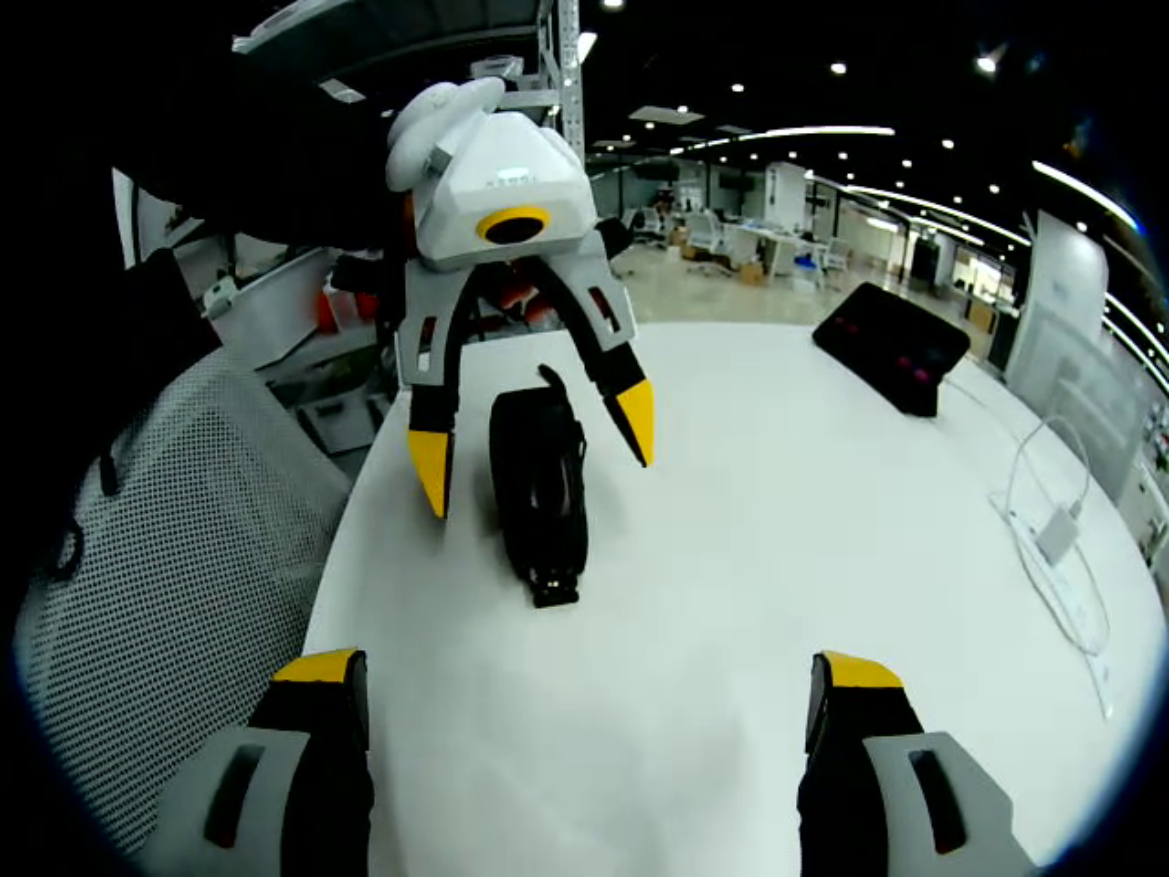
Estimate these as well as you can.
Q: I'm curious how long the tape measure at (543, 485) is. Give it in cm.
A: about 11.9 centimeters
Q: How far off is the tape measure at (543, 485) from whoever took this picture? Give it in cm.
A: about 18.6 centimeters
